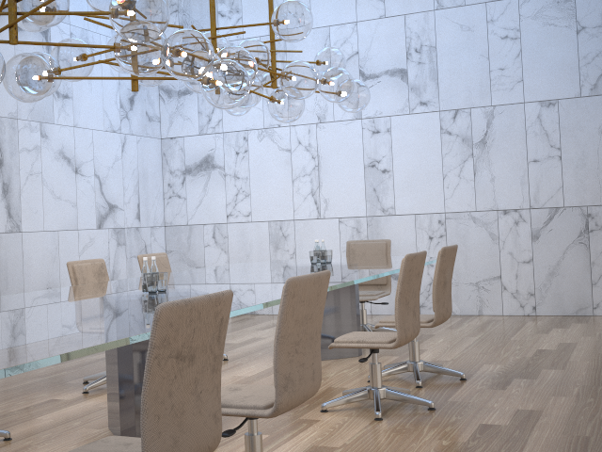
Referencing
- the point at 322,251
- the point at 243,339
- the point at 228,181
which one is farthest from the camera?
the point at 228,181

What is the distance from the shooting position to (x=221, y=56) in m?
4.95

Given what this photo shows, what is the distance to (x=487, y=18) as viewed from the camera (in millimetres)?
10066

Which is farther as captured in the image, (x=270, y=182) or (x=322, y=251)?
(x=270, y=182)

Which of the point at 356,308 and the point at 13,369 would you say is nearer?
the point at 13,369

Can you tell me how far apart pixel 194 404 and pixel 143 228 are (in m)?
8.76

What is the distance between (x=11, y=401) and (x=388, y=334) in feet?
9.26

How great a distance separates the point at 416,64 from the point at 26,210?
16.4 feet

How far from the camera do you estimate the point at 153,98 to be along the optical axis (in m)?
11.7

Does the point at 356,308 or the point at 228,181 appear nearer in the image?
the point at 356,308

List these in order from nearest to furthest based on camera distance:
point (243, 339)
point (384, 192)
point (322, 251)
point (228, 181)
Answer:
point (322, 251)
point (243, 339)
point (384, 192)
point (228, 181)

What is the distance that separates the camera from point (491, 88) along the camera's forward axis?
10068 mm

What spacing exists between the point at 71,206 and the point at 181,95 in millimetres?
2654

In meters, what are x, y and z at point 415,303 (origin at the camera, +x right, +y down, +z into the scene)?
(0.73, 0.50, 5.42)

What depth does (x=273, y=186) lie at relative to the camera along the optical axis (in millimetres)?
11169

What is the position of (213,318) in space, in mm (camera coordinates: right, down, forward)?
(-292, 310, 2798)

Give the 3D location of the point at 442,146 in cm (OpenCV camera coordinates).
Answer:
(173, -98, 1031)

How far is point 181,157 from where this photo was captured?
38.4 ft

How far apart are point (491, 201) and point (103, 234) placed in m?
4.80

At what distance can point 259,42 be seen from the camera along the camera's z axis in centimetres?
618

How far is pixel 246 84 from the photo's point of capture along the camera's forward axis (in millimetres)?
4618

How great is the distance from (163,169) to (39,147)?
2.64 m

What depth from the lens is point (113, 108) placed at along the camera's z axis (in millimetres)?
10744
